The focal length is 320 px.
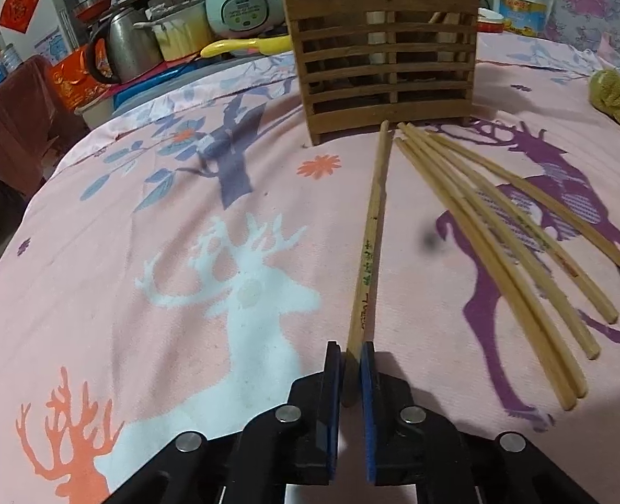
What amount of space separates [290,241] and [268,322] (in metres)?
0.049

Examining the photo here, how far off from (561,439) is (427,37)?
0.263 meters

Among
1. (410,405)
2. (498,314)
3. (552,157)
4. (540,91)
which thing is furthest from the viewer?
(540,91)

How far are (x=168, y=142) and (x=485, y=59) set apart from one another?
0.433 m

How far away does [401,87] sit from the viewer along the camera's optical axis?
0.218 meters

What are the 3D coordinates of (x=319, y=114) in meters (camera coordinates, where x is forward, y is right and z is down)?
(0.230, 0.005, -0.105)

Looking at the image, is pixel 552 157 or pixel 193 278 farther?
pixel 552 157

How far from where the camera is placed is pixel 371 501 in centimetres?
8.6

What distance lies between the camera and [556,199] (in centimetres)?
16.2

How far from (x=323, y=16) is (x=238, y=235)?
15.8 cm

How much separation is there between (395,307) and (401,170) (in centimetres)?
10.4

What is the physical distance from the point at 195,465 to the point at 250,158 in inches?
8.58

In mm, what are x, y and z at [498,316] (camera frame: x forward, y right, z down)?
(123, 83, 28)

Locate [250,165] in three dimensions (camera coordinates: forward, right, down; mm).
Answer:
(232, -45, -64)

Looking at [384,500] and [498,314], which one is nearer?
[384,500]

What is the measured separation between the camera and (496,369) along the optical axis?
108 millimetres

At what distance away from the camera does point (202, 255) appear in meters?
0.178

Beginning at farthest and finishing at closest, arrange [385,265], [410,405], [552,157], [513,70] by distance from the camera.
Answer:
[513,70] > [552,157] > [385,265] > [410,405]

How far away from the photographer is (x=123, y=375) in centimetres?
13.4

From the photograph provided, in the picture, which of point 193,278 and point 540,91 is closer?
point 193,278

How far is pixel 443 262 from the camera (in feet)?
0.486

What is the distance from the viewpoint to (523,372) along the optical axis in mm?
104

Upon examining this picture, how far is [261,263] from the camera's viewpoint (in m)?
0.167
